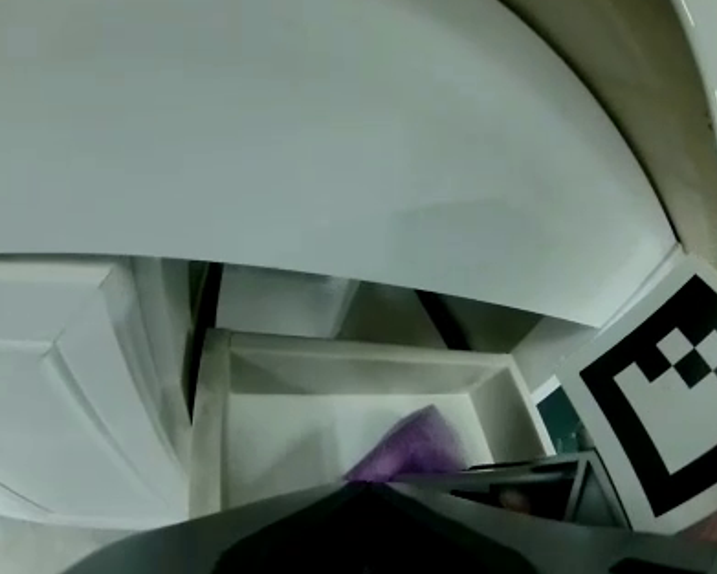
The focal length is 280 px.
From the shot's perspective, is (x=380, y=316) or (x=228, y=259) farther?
(x=380, y=316)

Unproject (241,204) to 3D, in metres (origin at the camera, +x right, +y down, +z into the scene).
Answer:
(-0.029, -0.021, 0.068)

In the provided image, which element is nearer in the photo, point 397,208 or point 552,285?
point 397,208

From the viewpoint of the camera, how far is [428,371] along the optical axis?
202mm

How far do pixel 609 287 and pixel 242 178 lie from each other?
201 millimetres

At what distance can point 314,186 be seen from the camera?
0.230ft

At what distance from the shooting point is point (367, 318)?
0.555 metres

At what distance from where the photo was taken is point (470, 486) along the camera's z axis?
0.100m

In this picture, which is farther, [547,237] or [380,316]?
[380,316]

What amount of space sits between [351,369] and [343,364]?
0.010m

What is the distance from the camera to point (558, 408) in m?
0.732

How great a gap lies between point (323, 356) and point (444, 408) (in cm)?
14.1

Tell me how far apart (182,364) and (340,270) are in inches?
4.19

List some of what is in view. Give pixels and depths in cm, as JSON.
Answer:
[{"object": "drawer", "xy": [321, 371], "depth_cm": 17.3}]

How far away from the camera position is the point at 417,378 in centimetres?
20.8

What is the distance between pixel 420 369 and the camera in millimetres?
198

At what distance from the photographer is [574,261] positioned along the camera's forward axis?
0.379 feet

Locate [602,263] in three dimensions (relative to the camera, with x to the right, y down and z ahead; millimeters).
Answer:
(131, -19, 123)
